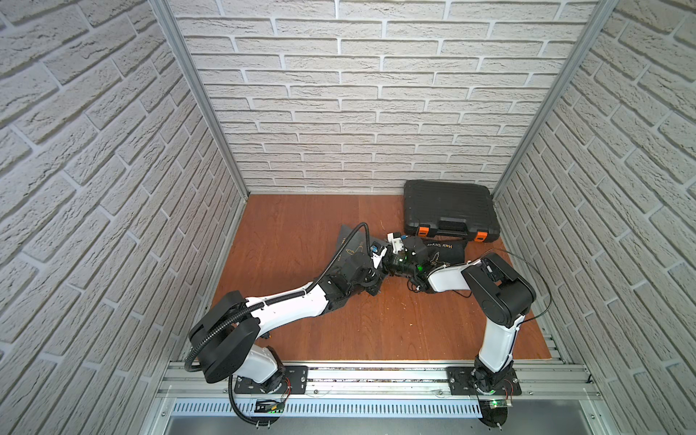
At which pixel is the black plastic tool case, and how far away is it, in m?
(470, 205), 1.125 m
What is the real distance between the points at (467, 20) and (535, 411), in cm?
110.3
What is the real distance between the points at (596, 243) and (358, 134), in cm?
83.4
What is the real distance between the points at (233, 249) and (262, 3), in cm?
80.3
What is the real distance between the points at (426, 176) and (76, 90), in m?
1.101
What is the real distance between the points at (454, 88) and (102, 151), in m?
0.978
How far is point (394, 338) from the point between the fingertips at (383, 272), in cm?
21.3
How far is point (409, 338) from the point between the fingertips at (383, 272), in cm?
22.3
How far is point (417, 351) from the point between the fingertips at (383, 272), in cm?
26.1
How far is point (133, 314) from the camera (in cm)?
64.6
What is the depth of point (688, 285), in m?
0.533
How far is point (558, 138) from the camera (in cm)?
88.5
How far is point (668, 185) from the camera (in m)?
0.562
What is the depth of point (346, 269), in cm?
63.8
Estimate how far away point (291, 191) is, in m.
1.266
